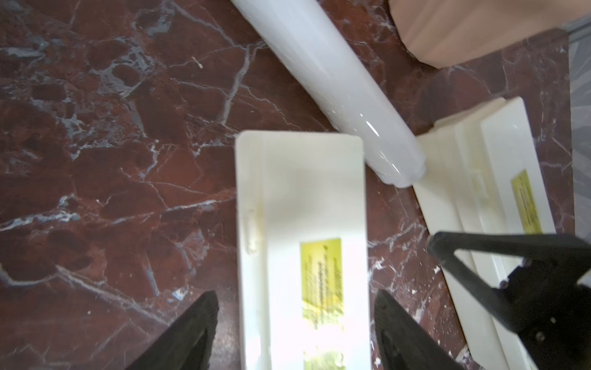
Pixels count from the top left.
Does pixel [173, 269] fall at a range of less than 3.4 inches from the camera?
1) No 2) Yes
1) No
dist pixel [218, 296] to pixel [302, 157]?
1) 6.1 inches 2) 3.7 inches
1) 6.1 inches
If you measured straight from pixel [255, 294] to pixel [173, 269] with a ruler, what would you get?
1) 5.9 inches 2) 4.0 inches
2) 4.0 inches
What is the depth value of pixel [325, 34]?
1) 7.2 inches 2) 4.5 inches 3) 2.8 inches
1) 7.2 inches
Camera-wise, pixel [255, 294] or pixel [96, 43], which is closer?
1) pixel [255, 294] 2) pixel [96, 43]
1) pixel [255, 294]
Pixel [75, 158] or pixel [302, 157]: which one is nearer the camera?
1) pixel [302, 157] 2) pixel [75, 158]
1) pixel [302, 157]
